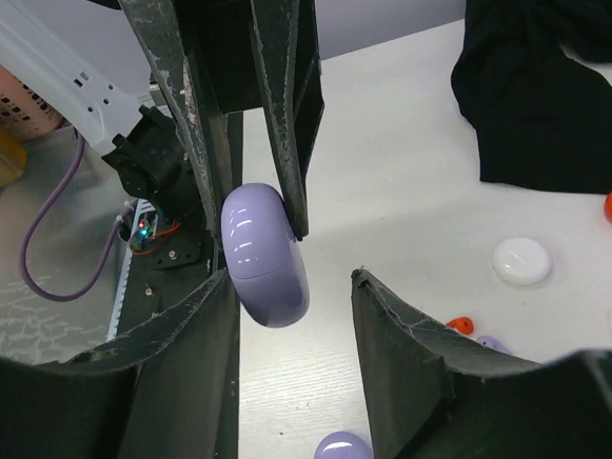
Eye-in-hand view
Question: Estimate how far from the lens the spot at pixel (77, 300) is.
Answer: around 20.7 in

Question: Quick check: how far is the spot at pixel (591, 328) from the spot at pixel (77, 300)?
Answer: around 22.4 in

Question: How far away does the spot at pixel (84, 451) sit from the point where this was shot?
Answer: around 1.9 in

